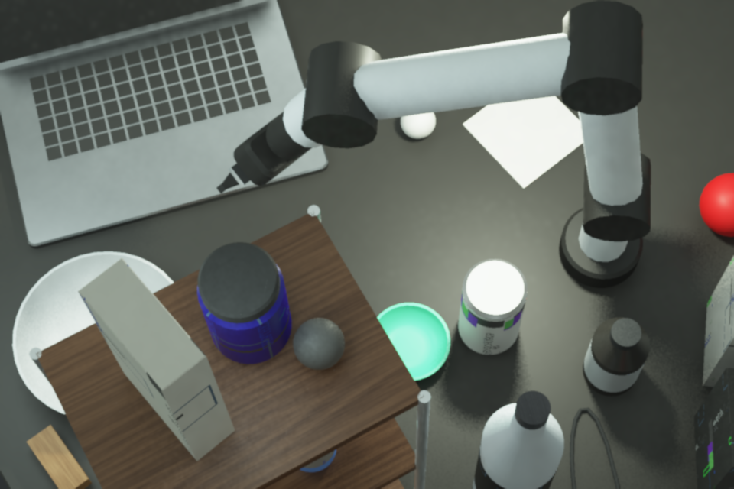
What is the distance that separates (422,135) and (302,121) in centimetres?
37.7

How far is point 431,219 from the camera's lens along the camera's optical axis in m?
1.67

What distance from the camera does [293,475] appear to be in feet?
4.37

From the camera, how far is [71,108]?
1713 mm

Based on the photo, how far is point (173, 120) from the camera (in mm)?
1705

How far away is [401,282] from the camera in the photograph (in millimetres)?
1637

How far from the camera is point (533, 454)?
52.45 inches

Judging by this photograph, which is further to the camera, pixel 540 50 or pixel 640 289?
pixel 640 289

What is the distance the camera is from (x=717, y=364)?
151.3 cm

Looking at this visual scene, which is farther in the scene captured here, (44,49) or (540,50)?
(44,49)

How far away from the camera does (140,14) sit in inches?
68.24

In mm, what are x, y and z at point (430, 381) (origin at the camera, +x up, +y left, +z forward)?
(-147, -68, 1592)

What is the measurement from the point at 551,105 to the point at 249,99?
13.75 inches

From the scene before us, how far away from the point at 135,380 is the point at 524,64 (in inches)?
16.75

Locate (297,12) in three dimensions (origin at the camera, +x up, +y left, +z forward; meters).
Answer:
(0.277, 0.083, 1.771)

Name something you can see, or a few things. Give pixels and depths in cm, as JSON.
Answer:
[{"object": "ball", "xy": [418, 124], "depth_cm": 167.1}, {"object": "jar", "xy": [245, 302], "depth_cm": 105.9}]

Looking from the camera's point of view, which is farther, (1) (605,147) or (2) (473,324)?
(2) (473,324)

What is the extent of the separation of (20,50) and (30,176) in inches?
6.12
